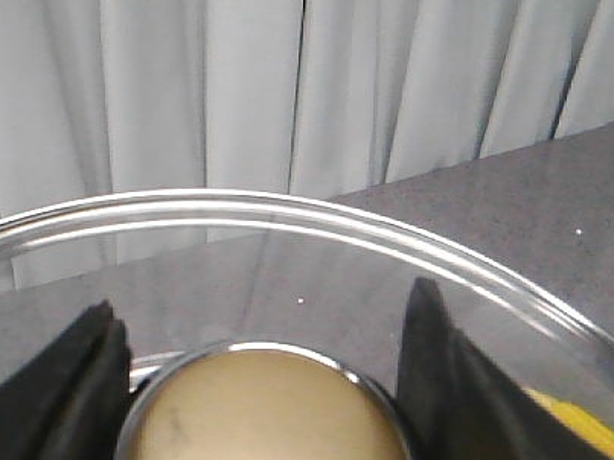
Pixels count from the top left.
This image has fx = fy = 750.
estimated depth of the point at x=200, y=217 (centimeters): 20.3
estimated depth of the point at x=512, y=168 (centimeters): 90.0
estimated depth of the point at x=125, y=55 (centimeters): 59.7
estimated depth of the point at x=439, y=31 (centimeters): 75.3
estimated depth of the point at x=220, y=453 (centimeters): 9.5
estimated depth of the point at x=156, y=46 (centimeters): 61.2
